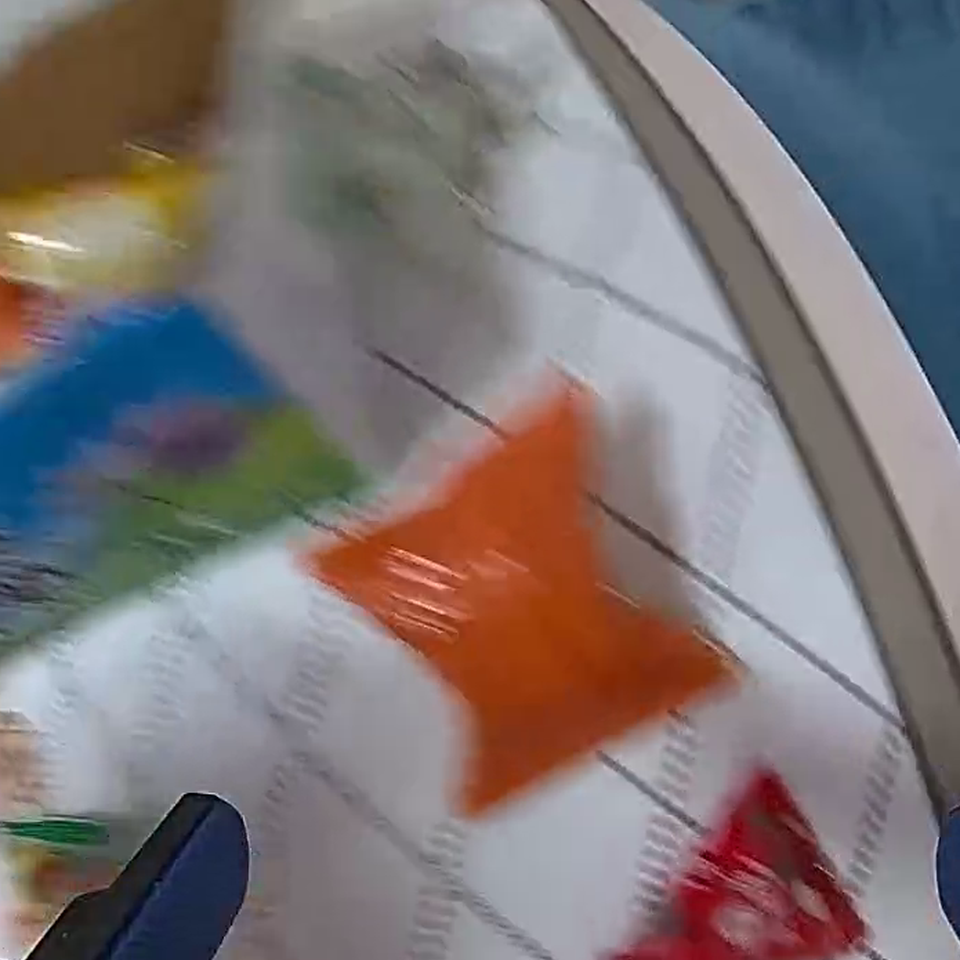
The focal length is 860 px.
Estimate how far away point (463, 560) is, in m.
0.212
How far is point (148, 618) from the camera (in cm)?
27.7
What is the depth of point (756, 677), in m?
0.228
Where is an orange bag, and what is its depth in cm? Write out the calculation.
Location: (484, 578)
Edges: (447, 480), (613, 735)
Span in the image = √((613 − 447)² + (735 − 480)²) = 304 px
Physical span ≈ 8.1 cm
Depth = focal length × physical span / span in the image = 860 × 8.1 / 304 = 22.9 cm
